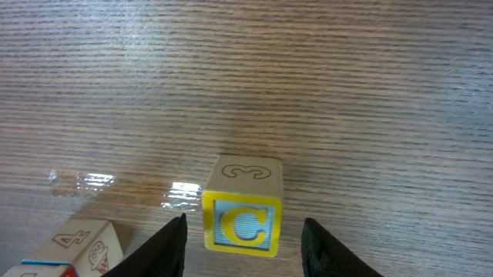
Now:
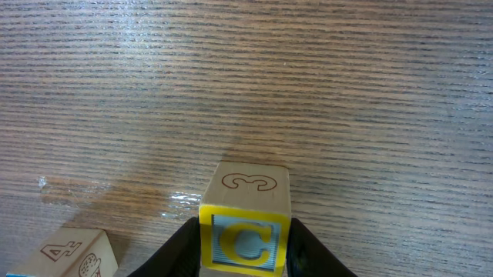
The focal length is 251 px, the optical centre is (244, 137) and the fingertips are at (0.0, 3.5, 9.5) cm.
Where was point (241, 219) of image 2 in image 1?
[240, 203]
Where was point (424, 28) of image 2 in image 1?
[396, 32]
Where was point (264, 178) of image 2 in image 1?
[260, 169]
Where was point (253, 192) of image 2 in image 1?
[249, 180]
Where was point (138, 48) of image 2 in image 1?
[143, 51]
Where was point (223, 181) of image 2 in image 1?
[222, 171]
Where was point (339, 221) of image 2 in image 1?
[327, 206]
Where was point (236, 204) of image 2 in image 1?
[235, 190]
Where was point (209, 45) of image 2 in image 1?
[207, 48]
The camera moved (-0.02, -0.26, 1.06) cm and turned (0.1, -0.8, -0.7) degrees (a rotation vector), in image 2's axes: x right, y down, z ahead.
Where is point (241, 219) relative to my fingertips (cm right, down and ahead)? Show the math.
Match in image 1: (240, 203)
Lens distortion: small
Without the rotation = (240, 203) rotated by (-0.1, 0.8, 0.7) degrees = (243, 203)
Parallax in y = 203 - 219 = -16 px
Pixels from centre = 203 - 137 = 66 px
Depth = (focal length * move down - pixels from centre * move ahead) / parallax = (251 * (-0.26) - 66 * 1.06) / (-16) = (-65.26 - 69.96) / (-16) = -135.22 / (-16) = 8.5 cm
Right of the camera = (x - centre x) * depth / focal length = (241 - 244) * 8.5 / 251 = -0.1 cm
Down from the camera = (y - centre y) * depth / focal length = (219 - 137) * 8.5 / 251 = 2.8 cm
Offset = (right, down, depth) - fingertips = (-0.1, 2.8, 8.5) - (0.0, 3.5, 9.5) = (-0.1, -0.7, -1.0) cm
Is that point where the fingertips would close? maybe
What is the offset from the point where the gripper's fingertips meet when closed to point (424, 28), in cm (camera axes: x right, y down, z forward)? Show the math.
Match in image 1: (396, 32)
Lens distortion: small
Without the rotation = (396, 32) rotated by (-0.1, 0.8, 0.7) degrees = (402, 34)
Parallax in x = 402 - 424 = -22 px
Pixels from centre = 402 - 244 = 158 px
Depth = (focal length * move right - pixels from centre * move ahead) / parallax = (251 * (-0.02) - 158 * 1.06) / (-22) = (-5.02 - 167.48) / (-22) = -172.5 / (-22) = 7.8 cm
Right of the camera = (x - centre x) * depth / focal length = (424 - 244) * 7.8 / 251 = 5.6 cm
Down from the camera = (y - centre y) * depth / focal length = (28 - 137) * 7.8 / 251 = -3.4 cm
Offset = (right, down, depth) - fingertips = (5.6, -3.4, 7.8) - (0.0, 3.5, 9.5) = (5.6, -6.9, -1.7) cm
Is that point where the fingertips would close? no
